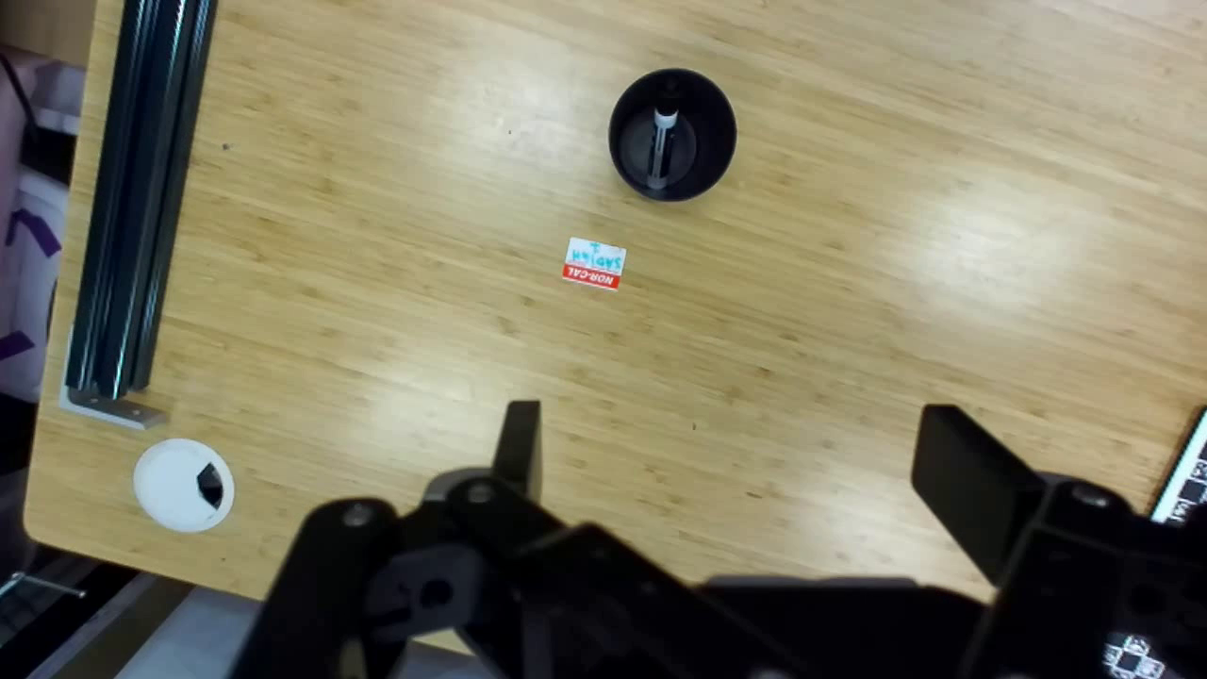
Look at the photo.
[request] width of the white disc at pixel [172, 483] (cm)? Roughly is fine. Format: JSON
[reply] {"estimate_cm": 10}
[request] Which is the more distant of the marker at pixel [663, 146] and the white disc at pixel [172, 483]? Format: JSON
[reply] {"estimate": "white disc"}
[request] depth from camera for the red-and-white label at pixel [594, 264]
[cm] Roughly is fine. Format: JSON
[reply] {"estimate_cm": 62}
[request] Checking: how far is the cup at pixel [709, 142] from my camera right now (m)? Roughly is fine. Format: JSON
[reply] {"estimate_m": 0.54}
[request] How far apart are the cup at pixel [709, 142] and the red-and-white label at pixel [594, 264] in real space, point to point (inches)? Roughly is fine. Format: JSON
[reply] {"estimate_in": 6}
